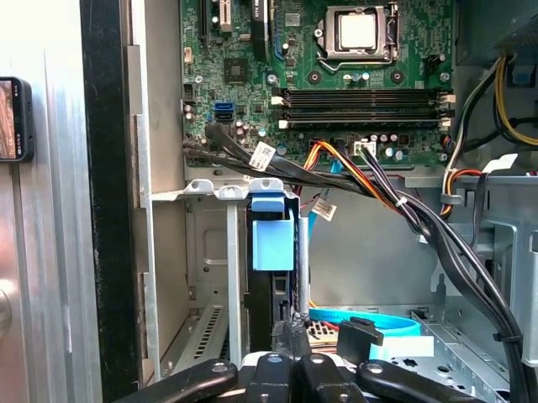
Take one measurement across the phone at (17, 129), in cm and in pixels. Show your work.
Physical span ≈ 7.6 cm
Edges: (17, 78), (17, 161)
Span in pixels = 161 - 78 = 83 px
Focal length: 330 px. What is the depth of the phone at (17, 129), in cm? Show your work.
Depth = focal length * physical span / span in pixels = 330 * 7.6 / 83 = 30.2 cm
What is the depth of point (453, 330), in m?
0.299
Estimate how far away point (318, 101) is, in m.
0.293
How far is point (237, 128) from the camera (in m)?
0.299
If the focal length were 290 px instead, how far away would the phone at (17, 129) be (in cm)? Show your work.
Depth = focal length * physical span / span in pixels = 290 * 7.6 / 83 = 26.6 cm
